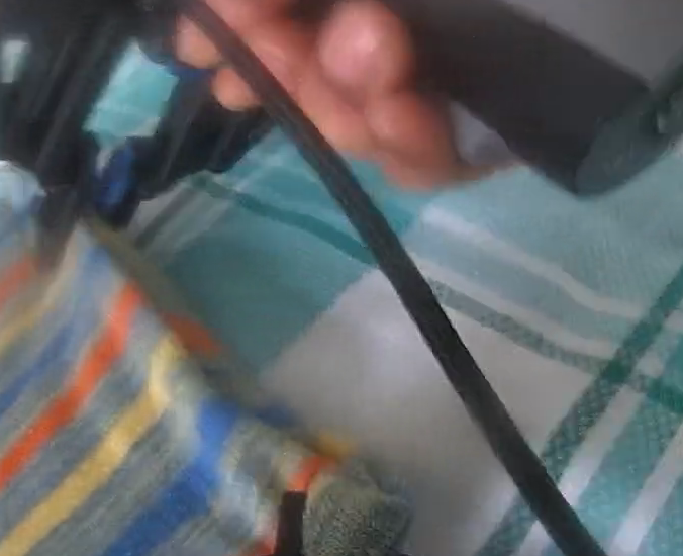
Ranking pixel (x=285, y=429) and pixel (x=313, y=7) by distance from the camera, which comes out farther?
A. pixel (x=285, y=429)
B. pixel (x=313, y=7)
A
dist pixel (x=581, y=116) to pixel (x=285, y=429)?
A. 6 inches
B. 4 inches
B
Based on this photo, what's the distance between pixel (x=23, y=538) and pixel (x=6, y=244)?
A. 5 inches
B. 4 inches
A
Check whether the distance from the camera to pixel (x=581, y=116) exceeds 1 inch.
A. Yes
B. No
A
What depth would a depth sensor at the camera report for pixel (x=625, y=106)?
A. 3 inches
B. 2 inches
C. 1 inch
A
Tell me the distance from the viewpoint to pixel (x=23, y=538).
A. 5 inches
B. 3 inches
A
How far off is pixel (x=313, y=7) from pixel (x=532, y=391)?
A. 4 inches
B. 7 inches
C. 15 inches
A
